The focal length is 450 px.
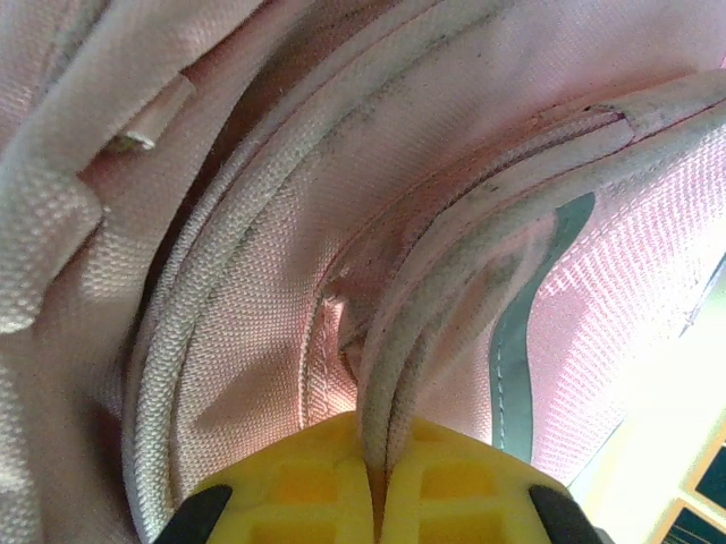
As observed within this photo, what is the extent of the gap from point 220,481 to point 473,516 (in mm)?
36

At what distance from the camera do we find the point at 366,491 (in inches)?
2.52

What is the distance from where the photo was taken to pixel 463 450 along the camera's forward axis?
0.074m

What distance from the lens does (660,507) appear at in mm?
690

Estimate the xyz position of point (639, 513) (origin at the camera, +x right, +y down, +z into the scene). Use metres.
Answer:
(0.457, 0.394, 0.730)

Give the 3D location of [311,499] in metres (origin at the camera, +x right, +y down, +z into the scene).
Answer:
(-0.007, 0.033, 0.065)

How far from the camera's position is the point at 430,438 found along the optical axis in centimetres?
7.9

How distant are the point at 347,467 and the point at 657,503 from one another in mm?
844

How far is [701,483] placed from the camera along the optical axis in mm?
621

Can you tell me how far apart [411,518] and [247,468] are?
0.026 metres

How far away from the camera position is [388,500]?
0.203ft

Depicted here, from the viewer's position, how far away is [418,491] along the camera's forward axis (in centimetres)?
6.4

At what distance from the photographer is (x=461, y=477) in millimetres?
70

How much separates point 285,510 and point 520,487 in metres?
0.033

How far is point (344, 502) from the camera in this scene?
0.199 ft

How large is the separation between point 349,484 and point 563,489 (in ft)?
0.102

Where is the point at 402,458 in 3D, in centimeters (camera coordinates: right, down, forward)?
(0.7, 3.0, 7.2)

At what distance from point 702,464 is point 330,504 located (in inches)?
29.80
